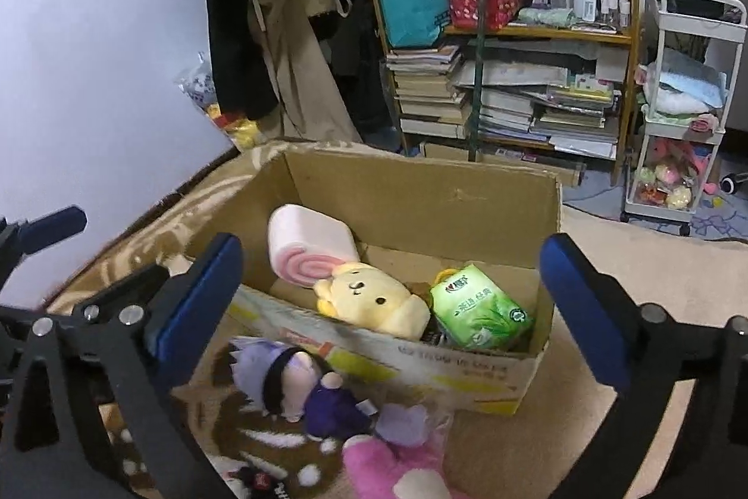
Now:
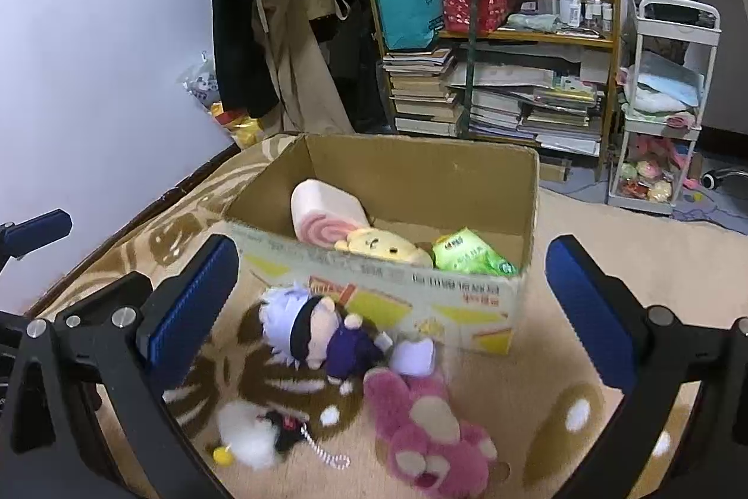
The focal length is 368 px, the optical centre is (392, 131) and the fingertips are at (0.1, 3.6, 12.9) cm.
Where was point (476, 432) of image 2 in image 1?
out of view
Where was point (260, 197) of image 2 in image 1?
[236, 222]
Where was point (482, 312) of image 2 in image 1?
[485, 384]
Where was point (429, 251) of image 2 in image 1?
[425, 296]
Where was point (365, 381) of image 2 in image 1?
[346, 450]
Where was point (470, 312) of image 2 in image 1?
[470, 383]
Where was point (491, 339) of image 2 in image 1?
[496, 405]
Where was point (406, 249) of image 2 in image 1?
[398, 296]
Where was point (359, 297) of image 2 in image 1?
[339, 353]
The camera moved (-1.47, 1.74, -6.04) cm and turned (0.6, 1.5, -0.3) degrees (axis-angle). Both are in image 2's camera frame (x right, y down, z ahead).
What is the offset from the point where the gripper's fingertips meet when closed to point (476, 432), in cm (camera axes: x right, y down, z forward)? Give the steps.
Same point in image 1: out of view, so can't triangulate
Estimated depth ≈ 18.4 cm
Right of the camera ≈ 5.8 cm
Down from the camera ≈ 20.5 cm
Offset = (right, down, depth) - fingertips = (5.8, 20.5, 18.4) - (0.1, 3.6, 12.9) = (5.7, 16.9, 5.5) cm
If I closed now, would that point be between the fingertips? no
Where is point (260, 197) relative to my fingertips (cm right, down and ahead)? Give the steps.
Same point in image 1: (236, 222)
Lens distortion: too large to triangulate
Estimated depth ≈ 32.8 cm
Right of the camera ≈ -12.4 cm
Down from the camera ≈ 6.2 cm
Offset = (right, down, depth) - fingertips = (-12.4, 6.2, 32.8) - (0.1, 3.6, 12.9) = (-12.5, 2.6, 19.9) cm
If I closed now, would that point be between the fingertips? no
